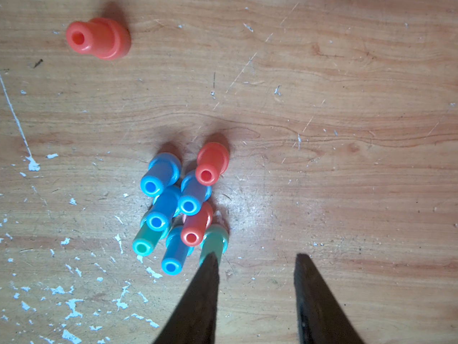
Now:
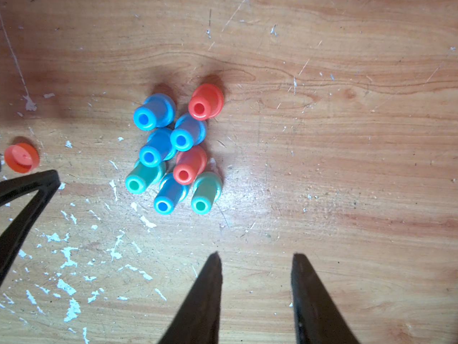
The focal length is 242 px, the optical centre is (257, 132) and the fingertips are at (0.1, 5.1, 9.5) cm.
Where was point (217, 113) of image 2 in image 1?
[223, 171]
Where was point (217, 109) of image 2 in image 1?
[222, 168]
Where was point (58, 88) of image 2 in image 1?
[61, 148]
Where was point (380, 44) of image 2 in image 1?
[382, 101]
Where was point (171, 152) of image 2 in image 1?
[178, 210]
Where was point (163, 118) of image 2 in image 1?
[169, 179]
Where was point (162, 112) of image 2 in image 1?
[168, 173]
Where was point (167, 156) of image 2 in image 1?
[174, 214]
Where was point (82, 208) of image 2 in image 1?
[87, 262]
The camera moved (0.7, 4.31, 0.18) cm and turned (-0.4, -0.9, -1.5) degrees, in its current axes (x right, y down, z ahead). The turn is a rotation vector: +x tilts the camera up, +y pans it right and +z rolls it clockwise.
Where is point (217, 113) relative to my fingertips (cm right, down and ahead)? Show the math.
In image 1: (223, 171)
Lens distortion: small
Corrected for the turn = (223, 171) rotated by (0.4, 0.9, 1.5) degrees = (226, 168)
Disparity in y = 168 − 113 = 55 px
Pixels from centre = 168 − 132 = 36 px
Depth = (focal length × move down − pixels from centre × move ahead) / disparity = (242 × 4.31 − 36 × 0.18) / 55 = (1043.02 − 6.48) / 55 = 1036.54 / 55 = 18.8 cm
Right of the camera = (x − centre x) × depth / focal length = (217 − 257) × 18.8 / 242 = -3.1 cm
Down from the camera = (y − centre y) × depth / focal length = (113 − 132) × 18.8 / 242 = -1.5 cm
Offset = (right, down, depth) − fingertips = (-3.1, -1.5, 18.8) − (0.1, 5.1, 9.5) = (-3.2, -6.6, 9.3) cm
Between the fingers? no
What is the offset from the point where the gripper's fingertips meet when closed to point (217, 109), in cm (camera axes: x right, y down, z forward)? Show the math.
In image 1: (222, 168)
Lens distortion: small
Corrected for the turn = (222, 168) rotated by (0.4, 0.9, 1.5) degrees = (225, 165)
Disparity in y = 165 − 109 = 56 px
Pixels from centre = 165 − 132 = 33 px
Depth = (focal length × move down − pixels from centre × move ahead) / disparity = (242 × 4.31 − 33 × 0.18) / 56 = (1043.02 − 5.94) / 56 = 1037.08 / 56 = 18.5 cm
Right of the camera ≈ -3.1 cm
Down from the camera ≈ -1.6 cm
Offset = (right, down, depth) − fingertips = (-3.1, -1.6, 18.5) − (0.1, 5.1, 9.5) = (-3.2, -6.7, 9.0) cm
Between the fingers? no
